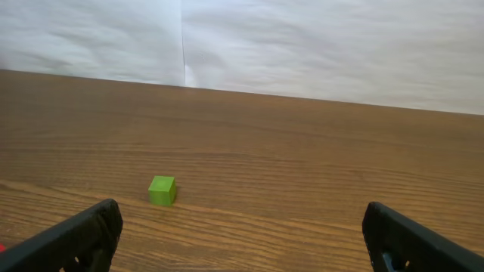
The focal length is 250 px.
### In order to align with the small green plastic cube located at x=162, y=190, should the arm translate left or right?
Going by the photo, left.

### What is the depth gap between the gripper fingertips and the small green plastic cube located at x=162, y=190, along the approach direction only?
That'd be 0.146 m.

